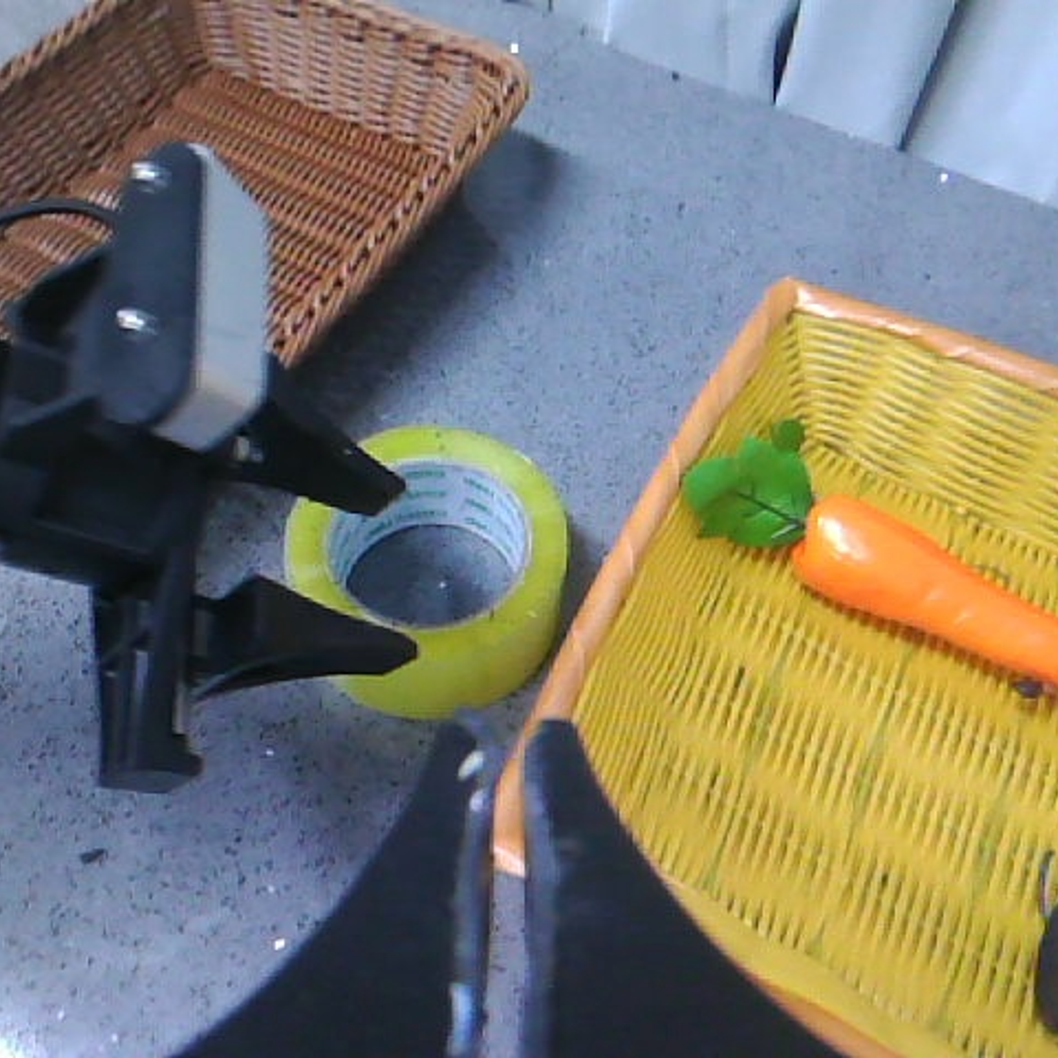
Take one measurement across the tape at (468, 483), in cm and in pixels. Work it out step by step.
Physical size ≈ 11.8 cm
Edge pixels: (374, 437), (501, 698)
Apparent size = sqrt((501 - 374)^2 + (698 - 437)^2) = 290 px
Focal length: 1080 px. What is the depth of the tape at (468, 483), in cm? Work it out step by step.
Distance = focal length * physical size / apparent size = 1080 * 11.8 / 290 = 43.9 cm
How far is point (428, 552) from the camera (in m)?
0.467
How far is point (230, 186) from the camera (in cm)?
24.2
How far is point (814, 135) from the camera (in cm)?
62.5
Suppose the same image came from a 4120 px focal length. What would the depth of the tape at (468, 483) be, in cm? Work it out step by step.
Distance = focal length * physical size / apparent size = 4120 * 11.8 / 290 = 167.6 cm
